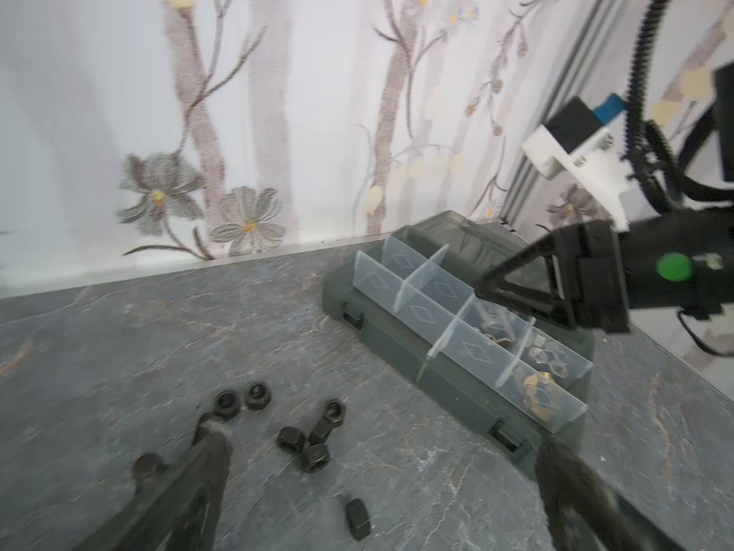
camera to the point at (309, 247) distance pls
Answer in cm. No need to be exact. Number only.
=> 51
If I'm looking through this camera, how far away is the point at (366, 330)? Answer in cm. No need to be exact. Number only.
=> 35
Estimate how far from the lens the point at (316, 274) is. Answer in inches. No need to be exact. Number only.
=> 17
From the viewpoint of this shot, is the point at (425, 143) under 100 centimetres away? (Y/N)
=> Y
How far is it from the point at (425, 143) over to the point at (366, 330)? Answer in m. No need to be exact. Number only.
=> 0.34
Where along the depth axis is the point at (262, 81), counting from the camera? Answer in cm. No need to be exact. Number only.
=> 36
